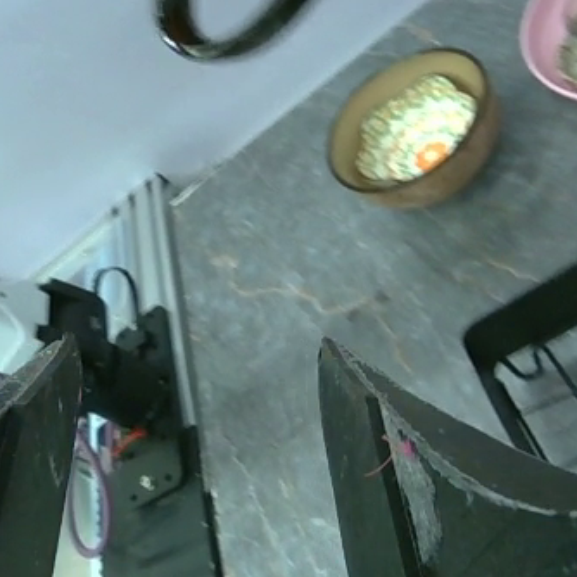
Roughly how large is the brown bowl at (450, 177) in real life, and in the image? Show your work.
Real size: about 12.7 cm
Edge pixels: (330, 168), (496, 99)
Size in the image = sqrt((496 - 330)^2 + (168 - 99)^2) = 180 px
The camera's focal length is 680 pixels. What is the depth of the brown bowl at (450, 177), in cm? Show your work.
Distance from the camera = focal length * real size / size in the image = 680 * 12.7 / 180 = 48.0 cm
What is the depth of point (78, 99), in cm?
75.8
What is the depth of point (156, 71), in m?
0.748
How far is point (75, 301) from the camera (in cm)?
55.3
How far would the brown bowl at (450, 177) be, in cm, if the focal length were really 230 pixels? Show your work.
Distance from the camera = focal length * real size / size in the image = 230 * 12.7 / 180 = 16.2 cm
